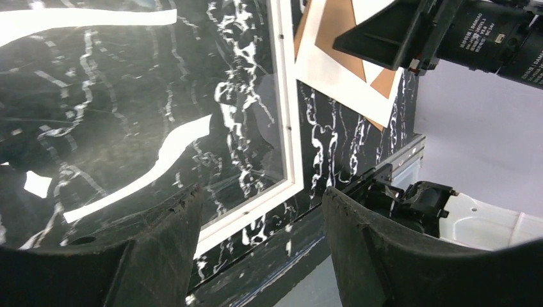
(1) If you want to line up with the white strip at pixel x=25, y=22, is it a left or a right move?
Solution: left
